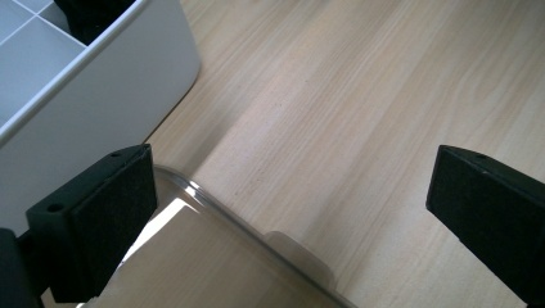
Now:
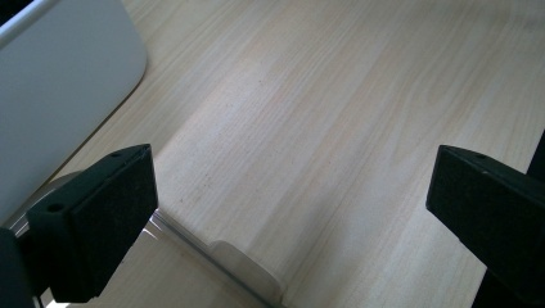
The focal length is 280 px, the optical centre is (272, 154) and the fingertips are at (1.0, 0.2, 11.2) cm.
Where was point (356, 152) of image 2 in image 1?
[403, 149]
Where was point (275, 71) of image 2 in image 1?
[321, 71]
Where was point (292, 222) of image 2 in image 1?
[343, 215]
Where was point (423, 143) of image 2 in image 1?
[472, 139]
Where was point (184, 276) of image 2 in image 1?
[243, 262]
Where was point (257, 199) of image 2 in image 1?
[308, 193]
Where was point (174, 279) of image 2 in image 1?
[233, 265]
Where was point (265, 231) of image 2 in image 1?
[317, 223]
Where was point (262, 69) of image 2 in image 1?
[308, 70]
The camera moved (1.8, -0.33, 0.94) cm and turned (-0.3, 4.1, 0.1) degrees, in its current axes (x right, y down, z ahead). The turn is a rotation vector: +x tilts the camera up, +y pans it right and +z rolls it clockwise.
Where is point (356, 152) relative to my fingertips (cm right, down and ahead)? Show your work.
Match in image 1: (403, 149)
Lens distortion: small
Without the rotation = (403, 149) rotated by (0.3, -4.1, -0.1) degrees = (379, 147)
Shift in x = 379 - 356 = 23 px
Pixels from centre = 379 - 272 = 107 px
Depth = (focal length × move right - pixels from centre × move ahead) / shift = (280 × 1.8 - 107 × 0.94) / 23 = (504 - 100.58) / 23 = 403.42 / 23 = 17.5 cm
Right of the camera = (x - centre x) × depth / focal length = (356 - 272) × 17.5 / 280 = 5.2 cm
Down from the camera = (y - centre y) × depth / focal length = (152 - 154) × 17.5 / 280 = -0.1 cm
From the fingertips = (right, down, depth) - fingertips = (5.2, -0.1, 17.5) - (1.0, 0.2, 11.2) = (4.2, -0.3, 6.3) cm
If I closed now, would that point be between the fingertips? no
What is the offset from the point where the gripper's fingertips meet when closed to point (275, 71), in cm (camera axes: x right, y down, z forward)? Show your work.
Match in image 1: (321, 71)
Lens distortion: small
Without the rotation = (321, 71) rotated by (0.3, -4.1, -0.1) degrees = (300, 70)
Shift in x = 300 - 275 = 25 px
Pixels from centre = 300 - 272 = 28 px
Depth = (focal length × move right - pixels from centre × move ahead) / shift = (280 × 1.8 - 28 × 0.94) / 25 = (504 - 26.32) / 25 = 477.68 / 25 = 19.1 cm
Right of the camera = (x - centre x) × depth / focal length = (275 - 272) × 19.1 / 280 = 0.2 cm
Down from the camera = (y - centre y) × depth / focal length = (71 - 154) × 19.1 / 280 = -5.7 cm
From the fingertips = (right, down, depth) - fingertips = (0.2, -5.7, 19.1) - (1.0, 0.2, 11.2) = (-0.8, -5.9, 7.9) cm
If I closed now, would that point be between the fingertips? no
